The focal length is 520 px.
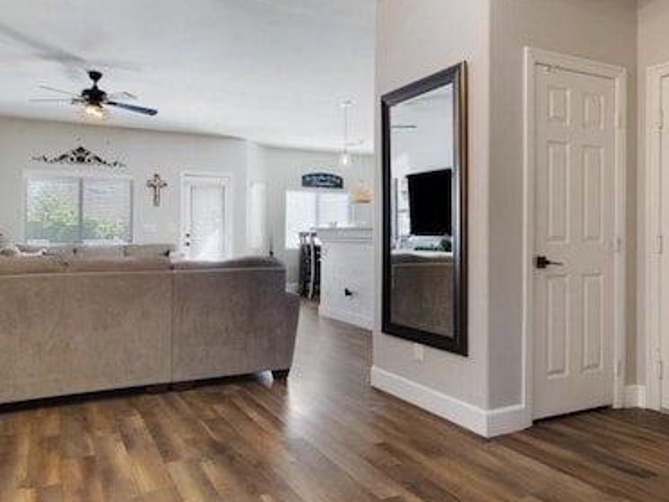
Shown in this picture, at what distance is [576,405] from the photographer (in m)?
3.19

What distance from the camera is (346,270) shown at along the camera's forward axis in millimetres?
6430

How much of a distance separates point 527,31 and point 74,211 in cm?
657

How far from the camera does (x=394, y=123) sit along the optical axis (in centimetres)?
346

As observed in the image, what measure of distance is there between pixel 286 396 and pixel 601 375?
1.91 m

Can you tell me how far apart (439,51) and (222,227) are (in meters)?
6.18

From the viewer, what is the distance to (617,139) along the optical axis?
3.32 m

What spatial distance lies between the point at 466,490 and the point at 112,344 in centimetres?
215

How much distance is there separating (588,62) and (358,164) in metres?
7.23

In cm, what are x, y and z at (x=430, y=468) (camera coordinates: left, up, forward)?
(-42, -97, 235)

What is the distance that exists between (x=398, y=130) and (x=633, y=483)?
2252 mm

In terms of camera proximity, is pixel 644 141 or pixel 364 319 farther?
pixel 364 319

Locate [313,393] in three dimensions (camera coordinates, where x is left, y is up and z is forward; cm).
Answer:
(15, -94, 342)

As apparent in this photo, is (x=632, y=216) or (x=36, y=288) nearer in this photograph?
(x=36, y=288)

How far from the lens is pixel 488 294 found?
2.80 m

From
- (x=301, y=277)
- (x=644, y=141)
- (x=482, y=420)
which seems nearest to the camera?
(x=482, y=420)

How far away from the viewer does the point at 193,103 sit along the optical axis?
6.38 m

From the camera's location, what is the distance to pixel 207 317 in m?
3.38

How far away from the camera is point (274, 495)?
2031mm

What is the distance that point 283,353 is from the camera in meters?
3.69

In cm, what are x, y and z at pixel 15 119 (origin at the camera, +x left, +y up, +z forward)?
(446, 183, 695)

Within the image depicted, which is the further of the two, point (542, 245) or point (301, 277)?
point (301, 277)

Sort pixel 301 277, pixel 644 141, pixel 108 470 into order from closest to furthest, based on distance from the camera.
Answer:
pixel 108 470
pixel 644 141
pixel 301 277
